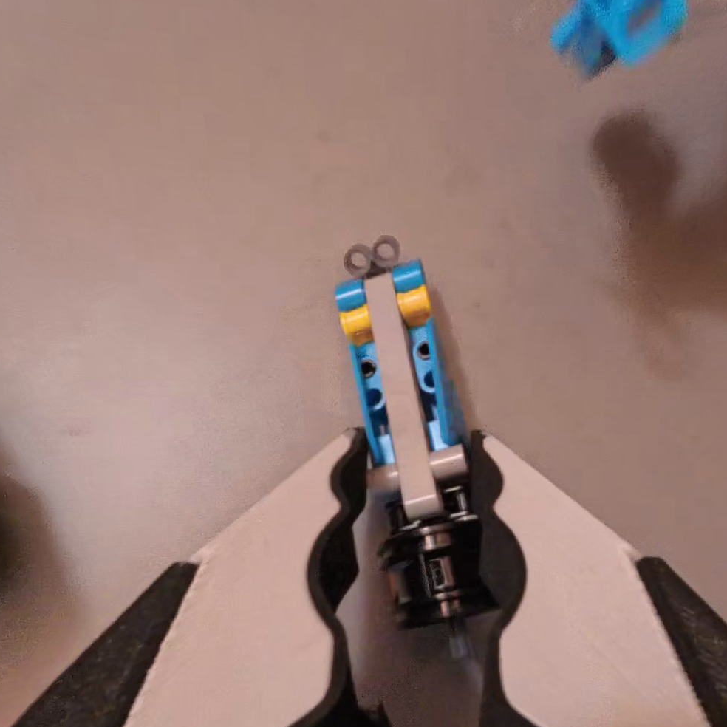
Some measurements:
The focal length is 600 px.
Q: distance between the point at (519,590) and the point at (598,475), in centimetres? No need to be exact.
9cm

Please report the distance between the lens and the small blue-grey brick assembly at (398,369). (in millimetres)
146mm

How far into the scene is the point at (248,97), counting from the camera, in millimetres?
215mm

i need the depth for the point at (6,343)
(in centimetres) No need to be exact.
18cm

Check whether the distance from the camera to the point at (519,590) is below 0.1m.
Yep

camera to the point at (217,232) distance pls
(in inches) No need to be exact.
8in

